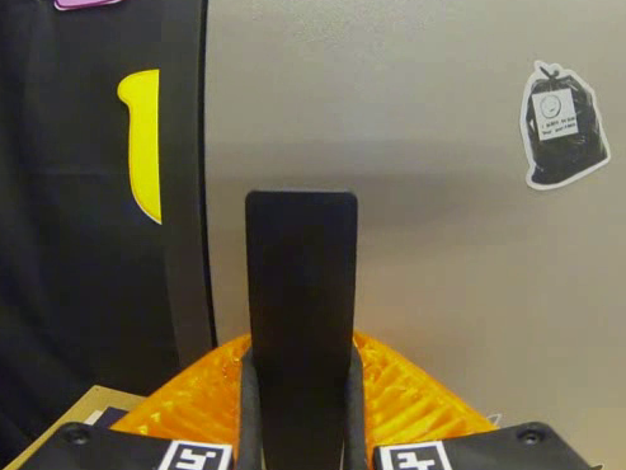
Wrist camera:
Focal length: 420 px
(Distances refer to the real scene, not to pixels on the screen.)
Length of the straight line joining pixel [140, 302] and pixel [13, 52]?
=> 727 mm
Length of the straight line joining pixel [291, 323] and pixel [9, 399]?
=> 1265 mm
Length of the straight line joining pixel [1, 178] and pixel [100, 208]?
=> 275 mm
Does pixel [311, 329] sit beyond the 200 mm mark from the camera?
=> No
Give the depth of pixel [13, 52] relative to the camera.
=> 661 mm
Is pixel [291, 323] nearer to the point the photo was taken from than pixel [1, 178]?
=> Yes
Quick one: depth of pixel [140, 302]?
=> 831 mm
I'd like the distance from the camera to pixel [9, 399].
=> 854 mm
